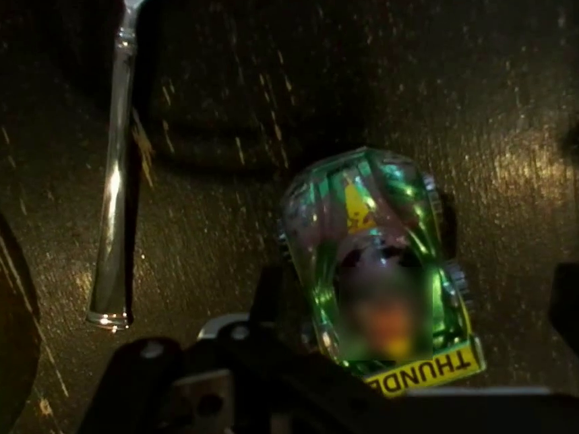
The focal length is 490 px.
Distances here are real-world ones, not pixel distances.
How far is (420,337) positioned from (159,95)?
0.413 feet

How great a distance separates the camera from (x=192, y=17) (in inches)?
7.06

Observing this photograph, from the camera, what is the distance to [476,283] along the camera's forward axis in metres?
0.200

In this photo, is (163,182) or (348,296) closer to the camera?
(348,296)

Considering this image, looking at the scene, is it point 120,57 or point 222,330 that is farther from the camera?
point 120,57

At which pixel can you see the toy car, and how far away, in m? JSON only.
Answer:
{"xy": [365, 206], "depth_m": 0.158}

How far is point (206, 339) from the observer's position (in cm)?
12.0

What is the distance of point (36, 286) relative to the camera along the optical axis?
20.7 cm

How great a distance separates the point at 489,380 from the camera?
8.32 inches

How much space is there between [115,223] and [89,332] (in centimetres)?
5.1

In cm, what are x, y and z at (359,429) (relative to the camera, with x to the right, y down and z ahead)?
(1.1, 3.3, 7.7)

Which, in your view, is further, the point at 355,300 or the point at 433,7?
the point at 433,7

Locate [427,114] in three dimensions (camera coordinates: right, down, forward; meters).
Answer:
(0.052, -0.039, 0.184)

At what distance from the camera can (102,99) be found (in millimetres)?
188

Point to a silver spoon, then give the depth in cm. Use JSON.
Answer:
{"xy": [116, 178], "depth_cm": 18.9}

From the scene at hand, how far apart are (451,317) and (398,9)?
110mm

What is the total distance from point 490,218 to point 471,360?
0.063 m

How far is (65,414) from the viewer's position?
0.221m

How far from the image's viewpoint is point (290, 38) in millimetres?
180
